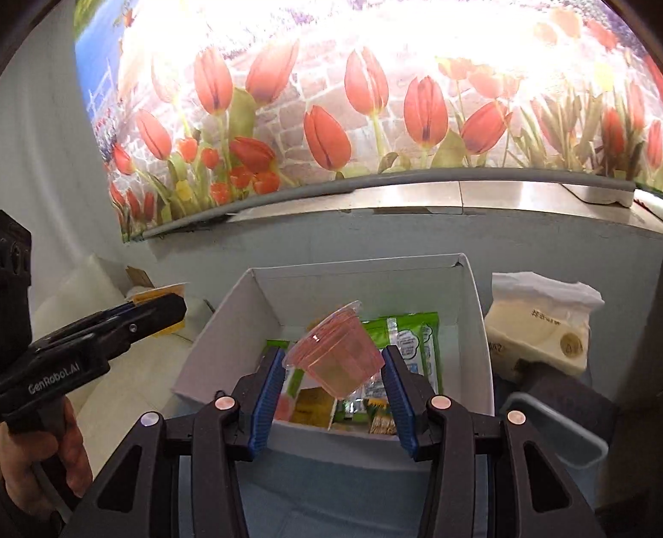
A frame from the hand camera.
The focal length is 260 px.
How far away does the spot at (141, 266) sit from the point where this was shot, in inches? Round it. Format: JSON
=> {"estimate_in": 36}
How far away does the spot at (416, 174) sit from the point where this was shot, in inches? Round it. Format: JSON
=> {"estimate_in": 13}
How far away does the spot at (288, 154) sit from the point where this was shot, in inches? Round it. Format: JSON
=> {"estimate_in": 15}
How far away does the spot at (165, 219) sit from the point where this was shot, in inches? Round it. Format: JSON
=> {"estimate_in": 21}
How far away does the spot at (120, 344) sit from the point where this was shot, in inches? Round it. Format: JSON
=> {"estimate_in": 4}
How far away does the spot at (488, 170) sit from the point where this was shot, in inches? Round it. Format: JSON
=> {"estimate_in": 12}
